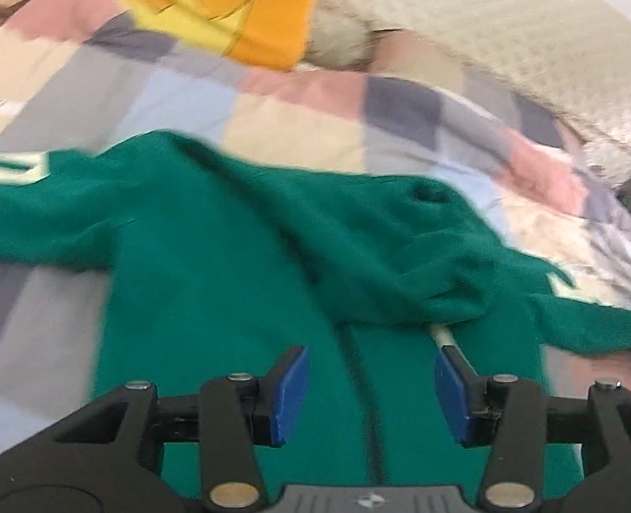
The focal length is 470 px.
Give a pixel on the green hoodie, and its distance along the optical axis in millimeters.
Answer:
[225, 293], 460 millimeters

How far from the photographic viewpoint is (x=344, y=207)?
598mm

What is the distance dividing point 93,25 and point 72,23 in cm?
4.8

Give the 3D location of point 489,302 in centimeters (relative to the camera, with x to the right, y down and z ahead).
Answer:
(21.9, 5.9, 55.8)

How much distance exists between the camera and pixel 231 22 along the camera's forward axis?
0.896 metres

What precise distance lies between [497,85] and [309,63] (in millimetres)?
500

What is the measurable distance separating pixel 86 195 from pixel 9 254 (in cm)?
10.9

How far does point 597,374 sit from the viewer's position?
0.633 m

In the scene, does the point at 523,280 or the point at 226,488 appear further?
the point at 523,280

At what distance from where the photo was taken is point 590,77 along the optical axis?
1.112m

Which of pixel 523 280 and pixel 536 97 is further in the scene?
pixel 536 97

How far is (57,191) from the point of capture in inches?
18.21

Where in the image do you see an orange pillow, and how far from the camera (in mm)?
(244, 0), 904 mm

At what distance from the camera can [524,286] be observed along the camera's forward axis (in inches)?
26.67

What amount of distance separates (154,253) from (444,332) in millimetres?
343

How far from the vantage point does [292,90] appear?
867 mm

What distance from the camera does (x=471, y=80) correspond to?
1.062 metres

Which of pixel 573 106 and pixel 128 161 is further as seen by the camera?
pixel 573 106

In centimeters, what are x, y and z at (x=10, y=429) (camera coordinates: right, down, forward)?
(-25.8, 14.2, 30.7)
